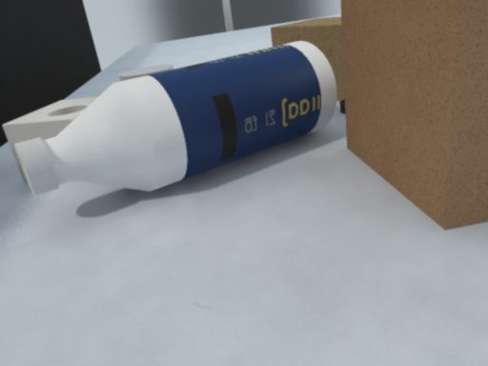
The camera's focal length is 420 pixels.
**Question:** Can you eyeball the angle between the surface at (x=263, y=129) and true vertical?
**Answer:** 17 degrees

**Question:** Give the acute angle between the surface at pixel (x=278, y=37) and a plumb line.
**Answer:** 0 degrees

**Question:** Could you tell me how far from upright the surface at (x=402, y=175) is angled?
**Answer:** 0 degrees

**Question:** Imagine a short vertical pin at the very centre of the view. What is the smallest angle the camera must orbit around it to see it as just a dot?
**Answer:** 67 degrees

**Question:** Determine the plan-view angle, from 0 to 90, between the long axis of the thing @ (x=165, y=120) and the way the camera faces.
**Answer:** 60 degrees

